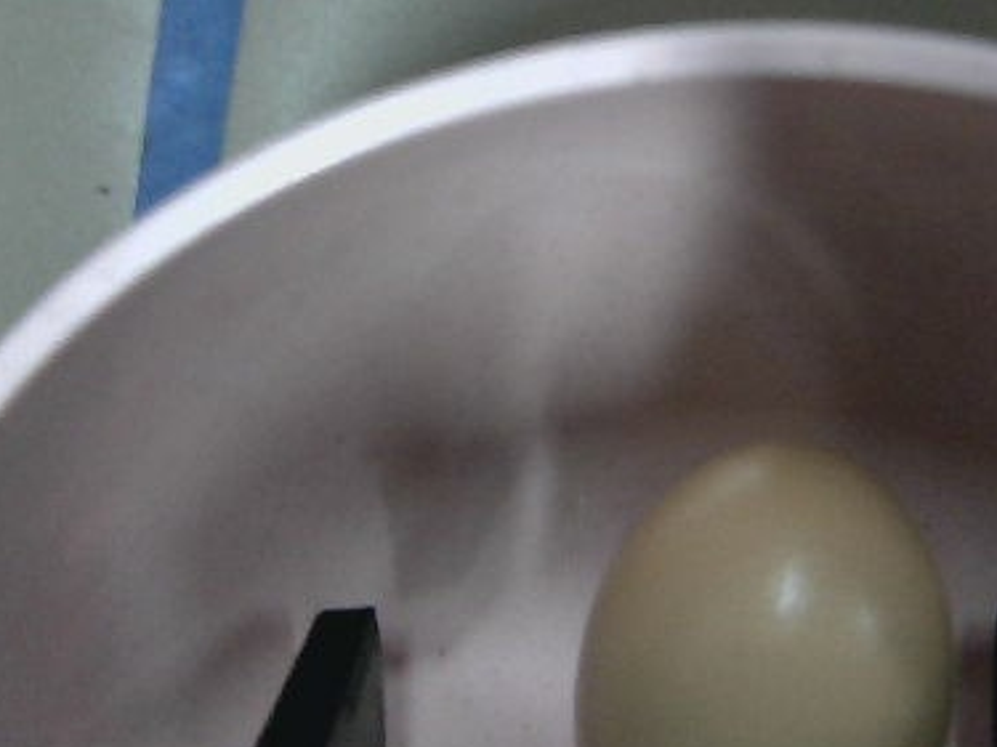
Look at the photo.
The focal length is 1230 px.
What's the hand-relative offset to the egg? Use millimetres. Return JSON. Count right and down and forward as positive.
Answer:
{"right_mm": 7, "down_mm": -15, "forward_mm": -29}
